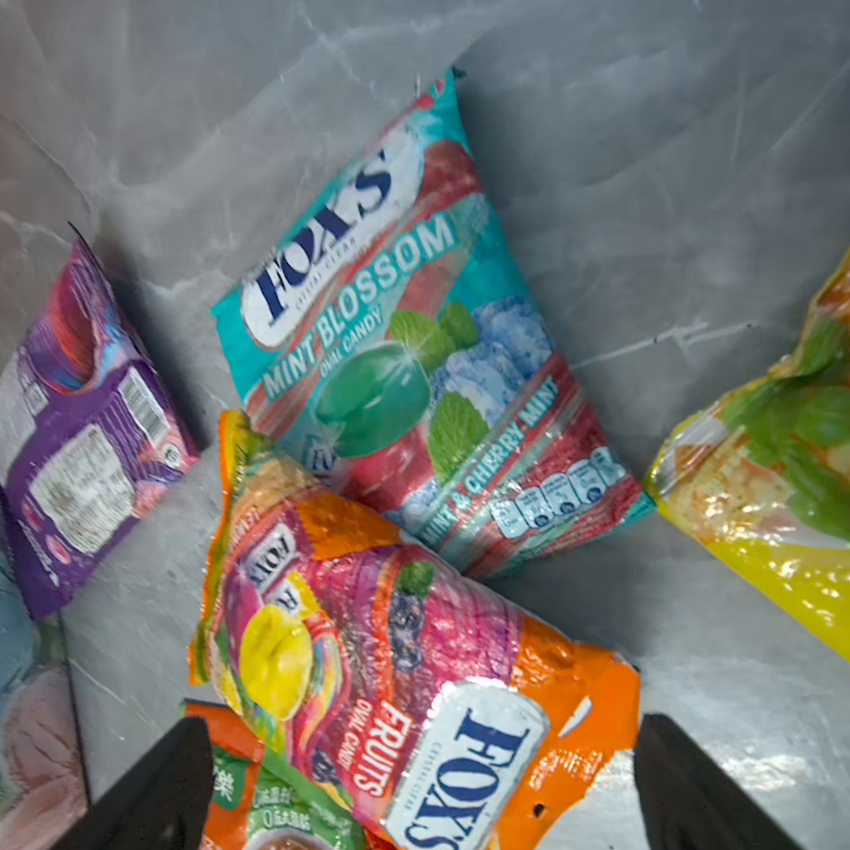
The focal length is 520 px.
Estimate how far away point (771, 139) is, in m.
0.14
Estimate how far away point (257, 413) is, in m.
0.21
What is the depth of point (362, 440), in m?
0.17
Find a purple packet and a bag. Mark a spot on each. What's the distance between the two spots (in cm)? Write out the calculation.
Purple packet: at (87, 443), depth ≈ 26.8 cm
Bag: at (400, 370), depth ≈ 16.1 cm
Gap across the image ≈ 16.7 cm
Depth gap = 26.8 - 16.1 = 10.7 cm
Distance = sqrt(gap across the image^2 + depth gap^2) = sqrt(16.7^2 + 10.7^2) = 19.8 cm
